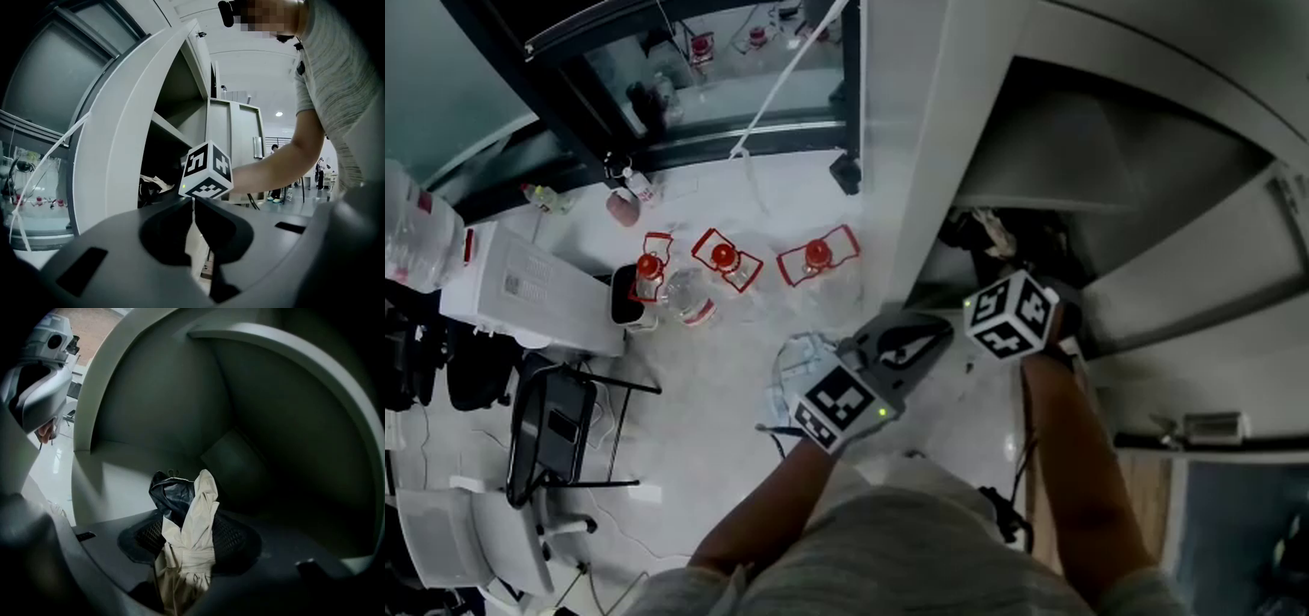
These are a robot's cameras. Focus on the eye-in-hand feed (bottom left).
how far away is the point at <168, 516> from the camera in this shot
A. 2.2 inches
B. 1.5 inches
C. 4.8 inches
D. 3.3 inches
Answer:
D.
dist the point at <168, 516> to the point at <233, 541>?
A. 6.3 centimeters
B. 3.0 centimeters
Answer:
A.
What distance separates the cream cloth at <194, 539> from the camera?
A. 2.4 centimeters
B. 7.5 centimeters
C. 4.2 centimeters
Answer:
B.
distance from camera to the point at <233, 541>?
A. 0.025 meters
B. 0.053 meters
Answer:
B.
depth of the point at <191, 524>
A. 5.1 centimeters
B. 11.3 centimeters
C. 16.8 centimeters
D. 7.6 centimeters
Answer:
D.
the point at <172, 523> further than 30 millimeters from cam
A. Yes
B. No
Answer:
A.
